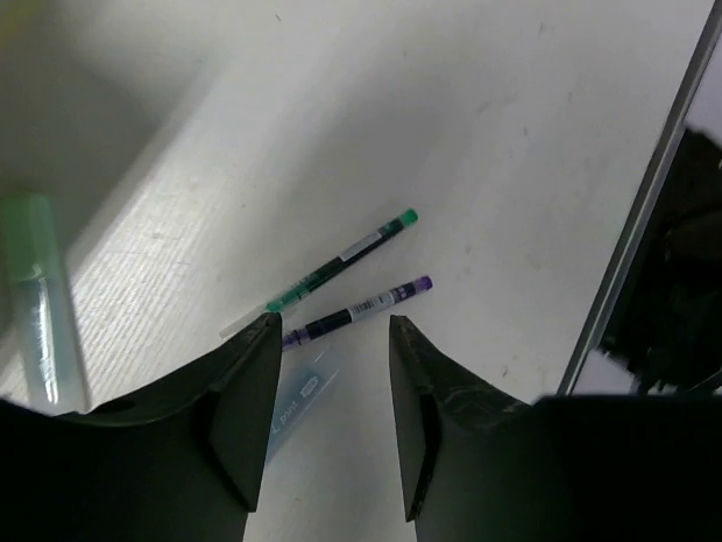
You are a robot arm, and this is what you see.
Q1. Distance between the mint-green highlighter at pixel [33, 293] and the green-tipped thin pen at pixel [337, 264] please
A rough figure will do.
A1. Approx. 16 cm

Q2. What is the depth value of the light-blue highlighter at pixel [295, 398]? A rough figure will do.
A2. Approx. 26 cm

Q3. Can you tell how far the mint-green highlighter at pixel [33, 293] is from the camera? A rough figure will do.
A3. Approx. 22 cm

Q4. Answer this for the image: the spot at pixel [365, 520] closer to the camera than the spot at pixel [40, 389]?
A4. No

Q5. Depth-wise, the spot at pixel [686, 204] or the purple-tipped thin pen at pixel [359, 310]: which comes first?
A5. The purple-tipped thin pen at pixel [359, 310]

Q6. Depth estimate for the green-tipped thin pen at pixel [337, 264], please. A rough figure will do.
A6. Approx. 28 cm

